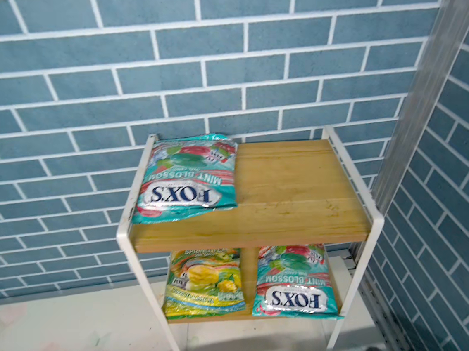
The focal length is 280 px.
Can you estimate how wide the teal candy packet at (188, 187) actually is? 12.3 centimetres.
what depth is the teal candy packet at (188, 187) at 35.4 centimetres.
